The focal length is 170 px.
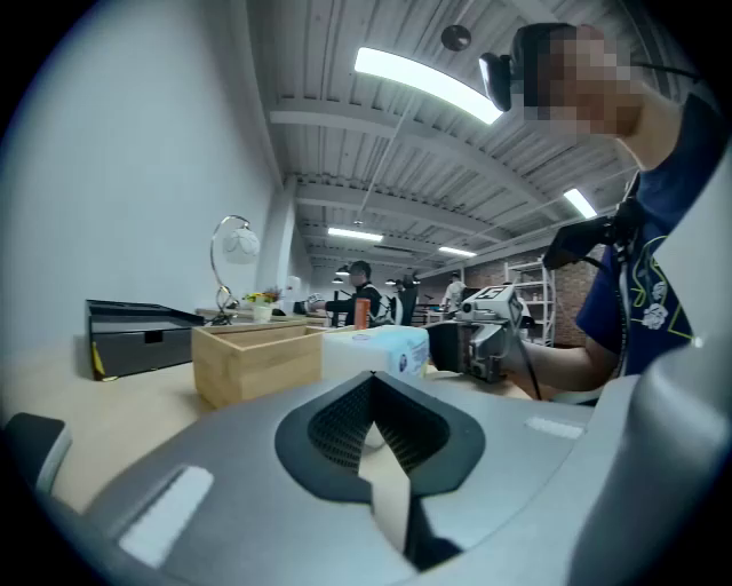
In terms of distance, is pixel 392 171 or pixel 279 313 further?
pixel 392 171

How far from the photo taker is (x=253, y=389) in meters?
0.121

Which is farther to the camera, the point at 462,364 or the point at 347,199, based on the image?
the point at 347,199

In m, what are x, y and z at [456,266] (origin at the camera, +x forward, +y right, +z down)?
(4.615, 2.571, -0.728)

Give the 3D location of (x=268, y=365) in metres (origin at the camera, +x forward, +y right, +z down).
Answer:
(0.138, -0.091, 0.068)

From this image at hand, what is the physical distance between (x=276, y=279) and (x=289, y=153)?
1.954 m

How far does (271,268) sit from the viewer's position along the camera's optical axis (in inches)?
91.43

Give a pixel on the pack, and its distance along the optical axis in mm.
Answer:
(382,349), 130 mm

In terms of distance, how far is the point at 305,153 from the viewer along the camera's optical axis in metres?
2.121

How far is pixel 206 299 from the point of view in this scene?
122.0cm

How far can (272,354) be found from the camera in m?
0.144

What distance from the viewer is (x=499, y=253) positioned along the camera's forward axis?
4033 mm

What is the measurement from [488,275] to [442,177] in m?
3.072

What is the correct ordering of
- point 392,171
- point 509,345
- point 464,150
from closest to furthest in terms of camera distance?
point 509,345, point 464,150, point 392,171

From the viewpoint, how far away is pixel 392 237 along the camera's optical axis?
4.564 metres

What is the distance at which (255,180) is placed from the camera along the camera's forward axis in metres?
1.684

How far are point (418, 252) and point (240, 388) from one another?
200.09 inches

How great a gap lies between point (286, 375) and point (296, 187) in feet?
11.241
